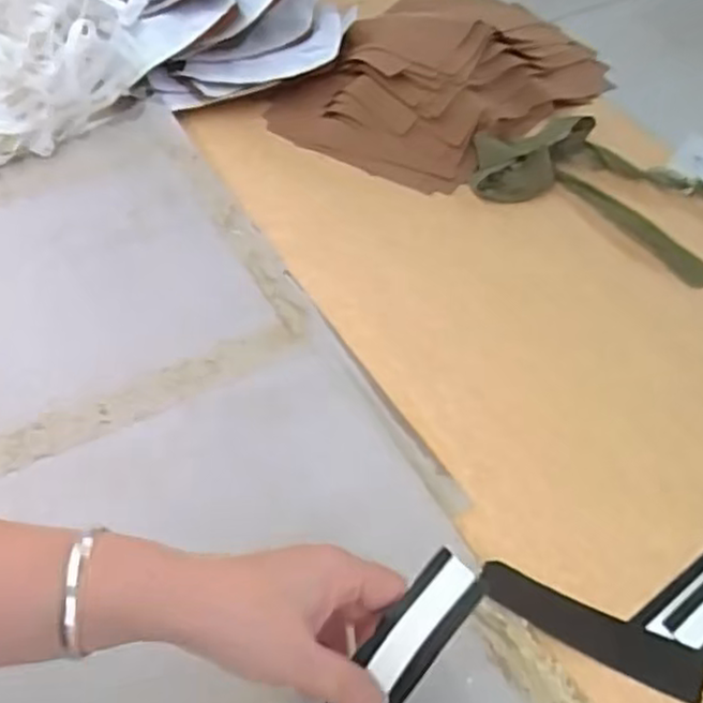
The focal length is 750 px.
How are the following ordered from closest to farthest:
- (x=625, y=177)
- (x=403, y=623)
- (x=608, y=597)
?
1. (x=403, y=623)
2. (x=608, y=597)
3. (x=625, y=177)

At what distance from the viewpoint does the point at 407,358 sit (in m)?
0.61

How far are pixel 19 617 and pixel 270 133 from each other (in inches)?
23.04

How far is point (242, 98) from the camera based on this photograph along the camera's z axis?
80.3 centimetres

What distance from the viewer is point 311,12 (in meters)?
0.83

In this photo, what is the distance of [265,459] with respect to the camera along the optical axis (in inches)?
21.55

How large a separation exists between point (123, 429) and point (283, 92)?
1.396 ft

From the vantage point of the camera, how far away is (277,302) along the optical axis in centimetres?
64.5

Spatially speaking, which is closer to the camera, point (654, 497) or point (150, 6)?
point (654, 497)

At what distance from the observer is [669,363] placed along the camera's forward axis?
0.59 meters

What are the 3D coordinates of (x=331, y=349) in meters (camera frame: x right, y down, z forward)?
(-0.016, -0.001, 0.611)

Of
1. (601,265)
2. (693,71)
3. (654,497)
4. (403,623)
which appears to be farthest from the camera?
(693,71)

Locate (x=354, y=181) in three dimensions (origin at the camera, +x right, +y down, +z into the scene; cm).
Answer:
(0.3, -17.1, 75.8)

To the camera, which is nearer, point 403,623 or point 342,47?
point 403,623

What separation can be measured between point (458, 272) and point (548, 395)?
14.4 cm

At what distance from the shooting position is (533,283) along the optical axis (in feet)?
2.10

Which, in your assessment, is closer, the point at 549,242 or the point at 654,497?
the point at 654,497

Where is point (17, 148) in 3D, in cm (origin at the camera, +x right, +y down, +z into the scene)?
(-32.3, -19.7, 72.9)

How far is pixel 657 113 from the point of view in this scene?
0.96m

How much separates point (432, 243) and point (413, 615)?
0.40m

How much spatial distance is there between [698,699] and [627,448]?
17.5 cm

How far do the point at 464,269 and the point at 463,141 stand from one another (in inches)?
6.10

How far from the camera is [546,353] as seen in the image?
1.961ft
